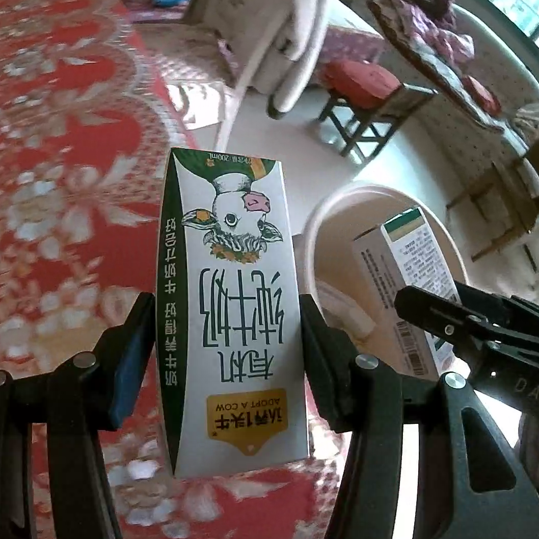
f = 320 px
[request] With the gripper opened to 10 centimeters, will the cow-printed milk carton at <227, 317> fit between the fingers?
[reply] Yes
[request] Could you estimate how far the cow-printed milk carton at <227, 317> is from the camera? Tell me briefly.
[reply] 9.6 centimeters from the camera.
